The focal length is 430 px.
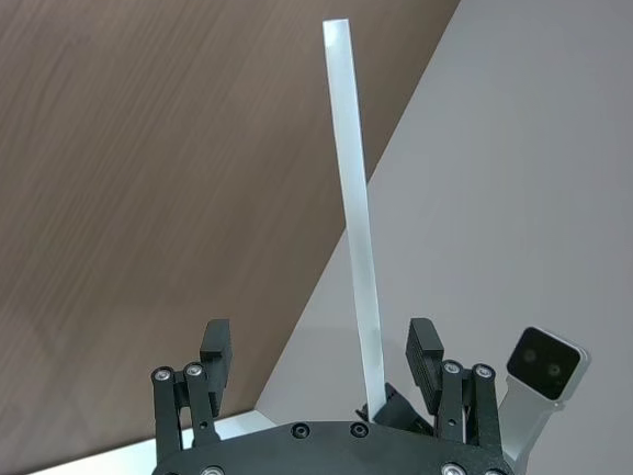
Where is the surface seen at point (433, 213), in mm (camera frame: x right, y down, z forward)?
(218, -45, 812)

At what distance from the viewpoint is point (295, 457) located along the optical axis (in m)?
0.105

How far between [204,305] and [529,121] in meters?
0.634

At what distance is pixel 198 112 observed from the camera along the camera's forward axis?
418 millimetres

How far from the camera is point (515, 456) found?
1.036 ft

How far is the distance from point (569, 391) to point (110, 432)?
1.625 ft

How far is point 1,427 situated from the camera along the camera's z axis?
1.222ft

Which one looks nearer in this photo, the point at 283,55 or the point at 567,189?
the point at 283,55

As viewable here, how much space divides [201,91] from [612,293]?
661 mm

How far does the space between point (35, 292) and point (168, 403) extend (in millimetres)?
282

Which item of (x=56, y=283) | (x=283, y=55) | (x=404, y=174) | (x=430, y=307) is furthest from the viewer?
(x=404, y=174)

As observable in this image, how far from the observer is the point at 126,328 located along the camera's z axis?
0.458 meters

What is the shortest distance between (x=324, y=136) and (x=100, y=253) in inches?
14.58

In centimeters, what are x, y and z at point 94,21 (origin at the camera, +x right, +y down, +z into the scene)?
(-15.6, -15.2, 30.0)

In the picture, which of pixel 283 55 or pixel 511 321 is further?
pixel 511 321

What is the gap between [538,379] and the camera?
0.306 meters

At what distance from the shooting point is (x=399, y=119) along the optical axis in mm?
875

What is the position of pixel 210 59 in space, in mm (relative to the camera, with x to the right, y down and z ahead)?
(-100, -167, 403)

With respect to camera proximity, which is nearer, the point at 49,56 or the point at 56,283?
the point at 49,56

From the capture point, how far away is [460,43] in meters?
0.854

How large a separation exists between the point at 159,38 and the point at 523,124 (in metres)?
0.652

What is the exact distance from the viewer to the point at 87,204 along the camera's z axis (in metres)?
0.355

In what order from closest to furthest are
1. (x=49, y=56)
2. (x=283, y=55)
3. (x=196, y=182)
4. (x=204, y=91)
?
(x=49, y=56) → (x=204, y=91) → (x=196, y=182) → (x=283, y=55)
